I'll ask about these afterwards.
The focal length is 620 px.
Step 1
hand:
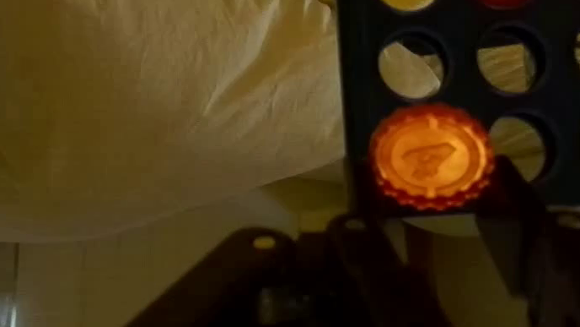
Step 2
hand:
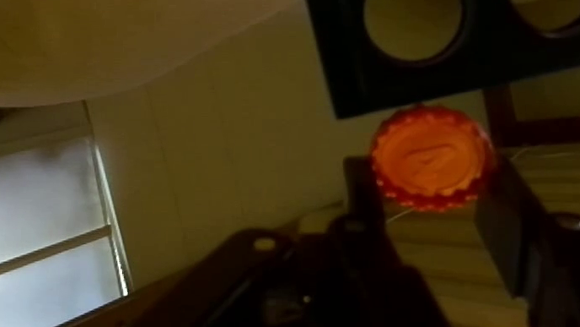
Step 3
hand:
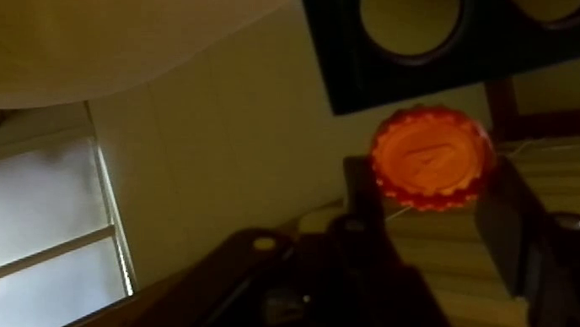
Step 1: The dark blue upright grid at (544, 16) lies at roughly two hundred eighteen millimetres from the camera.
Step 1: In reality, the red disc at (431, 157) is thirty millimetres wide.
